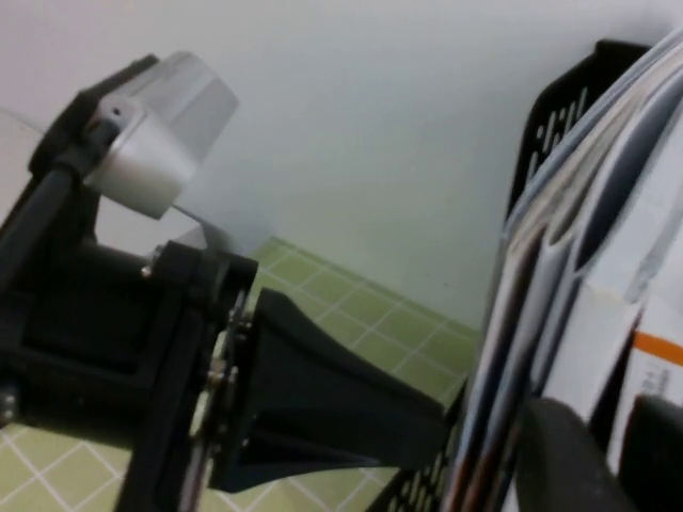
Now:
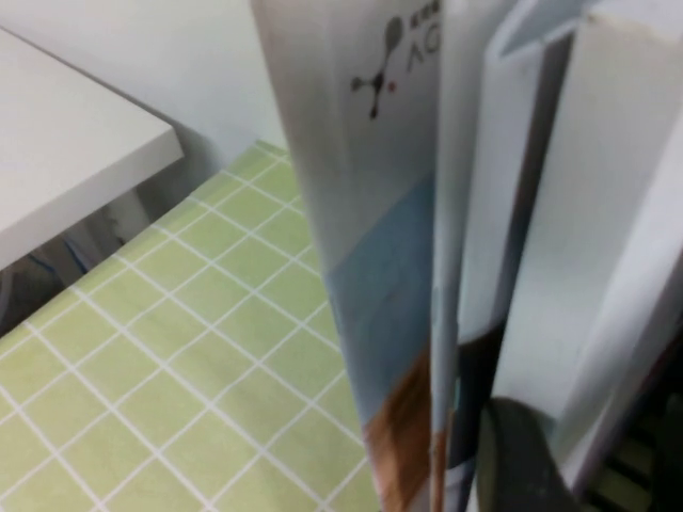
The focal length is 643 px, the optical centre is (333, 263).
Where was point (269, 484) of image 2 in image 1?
[288, 498]
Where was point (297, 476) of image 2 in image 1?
[310, 492]
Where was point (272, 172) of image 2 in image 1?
[287, 259]
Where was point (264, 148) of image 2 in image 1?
[276, 242]
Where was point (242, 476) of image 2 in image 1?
[267, 492]
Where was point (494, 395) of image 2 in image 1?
on the gripper
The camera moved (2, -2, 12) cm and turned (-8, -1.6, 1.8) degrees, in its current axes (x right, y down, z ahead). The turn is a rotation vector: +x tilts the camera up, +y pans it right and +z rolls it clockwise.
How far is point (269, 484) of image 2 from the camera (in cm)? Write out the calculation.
Match in image 1: (288, 498)
Lens distortion: small
Without the rotation = (288, 498) rotated by (8, 1.6, -1.8) degrees = (313, 401)
Disparity in y = 401 - 484 = -83 px
Pixels from centre = 401 - 263 = 138 px
Depth = (focal length * move down - pixels from centre * move ahead) / disparity = (643 * (-2) - 138 * 12) / (-83) = (-1286 - 1656) / (-83) = -2942 / (-83) = 35.4 cm
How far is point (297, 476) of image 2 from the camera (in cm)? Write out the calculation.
Match in image 1: (310, 492)
Lens distortion: small
Without the rotation = (310, 492) rotated by (8, 1.6, -1.8) degrees = (334, 395)
Disparity in y = 395 - 476 = -81 px
Pixels from centre = 395 - 263 = 132 px
Depth = (focal length * move down - pixels from centre * move ahead) / disparity = (643 * (-2) - 132 * 12) / (-81) = (-1286 - 1584) / (-81) = -2870 / (-81) = 35.4 cm
